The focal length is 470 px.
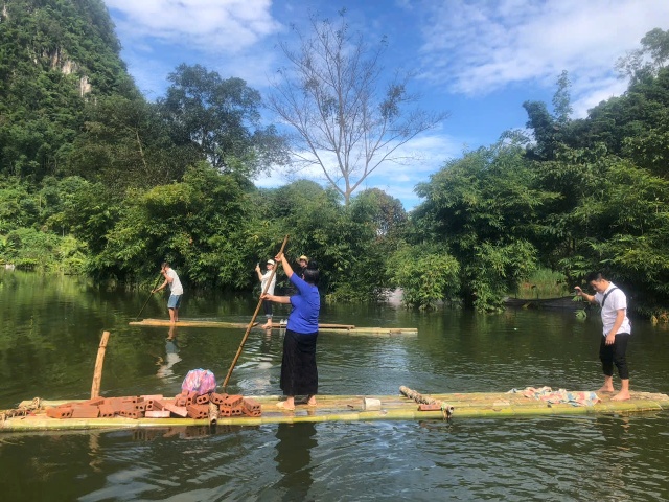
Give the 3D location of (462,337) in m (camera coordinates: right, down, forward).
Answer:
(3.49, 2.35, 12.79)

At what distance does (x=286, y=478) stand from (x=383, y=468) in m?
0.95

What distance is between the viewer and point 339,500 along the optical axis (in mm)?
3947

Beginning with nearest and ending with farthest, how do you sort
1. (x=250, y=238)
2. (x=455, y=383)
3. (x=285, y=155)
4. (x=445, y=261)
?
(x=455, y=383) < (x=445, y=261) < (x=250, y=238) < (x=285, y=155)

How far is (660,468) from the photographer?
463 cm

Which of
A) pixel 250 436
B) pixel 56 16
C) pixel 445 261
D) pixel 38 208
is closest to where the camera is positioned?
pixel 250 436

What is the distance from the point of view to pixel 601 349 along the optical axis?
7.08m

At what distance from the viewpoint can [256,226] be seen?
24.7m

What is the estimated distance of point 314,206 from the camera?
2192 centimetres

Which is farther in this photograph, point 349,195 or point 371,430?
point 349,195

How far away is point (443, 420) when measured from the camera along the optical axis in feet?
19.4

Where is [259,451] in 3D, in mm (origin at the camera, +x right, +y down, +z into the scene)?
(-773, 2071, 4855)

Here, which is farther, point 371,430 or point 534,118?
point 534,118

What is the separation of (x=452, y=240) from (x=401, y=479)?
659 inches

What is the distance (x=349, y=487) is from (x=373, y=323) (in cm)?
1127

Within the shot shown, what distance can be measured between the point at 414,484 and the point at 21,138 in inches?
2282

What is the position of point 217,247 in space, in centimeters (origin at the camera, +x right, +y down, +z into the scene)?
(-626, -20, 2520)

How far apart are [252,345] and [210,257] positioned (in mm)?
14603

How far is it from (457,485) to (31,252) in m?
42.8

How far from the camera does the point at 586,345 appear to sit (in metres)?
11.5

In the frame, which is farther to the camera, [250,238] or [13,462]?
[250,238]

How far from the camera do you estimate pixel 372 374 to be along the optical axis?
8352 millimetres

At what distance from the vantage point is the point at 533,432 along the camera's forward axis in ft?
18.4
